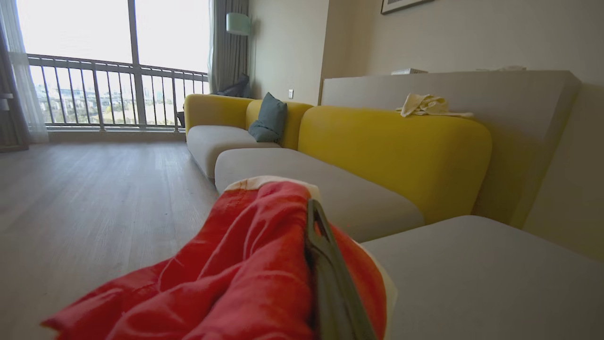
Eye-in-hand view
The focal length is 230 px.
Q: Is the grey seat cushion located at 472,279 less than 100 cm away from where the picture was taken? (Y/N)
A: Y
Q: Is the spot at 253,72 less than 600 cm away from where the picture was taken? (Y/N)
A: Y
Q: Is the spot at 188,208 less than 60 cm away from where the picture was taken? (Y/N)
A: N
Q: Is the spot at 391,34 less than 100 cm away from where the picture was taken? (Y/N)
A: N
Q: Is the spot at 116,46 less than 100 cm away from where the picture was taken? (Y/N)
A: N
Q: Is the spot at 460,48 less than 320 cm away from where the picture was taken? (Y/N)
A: Y
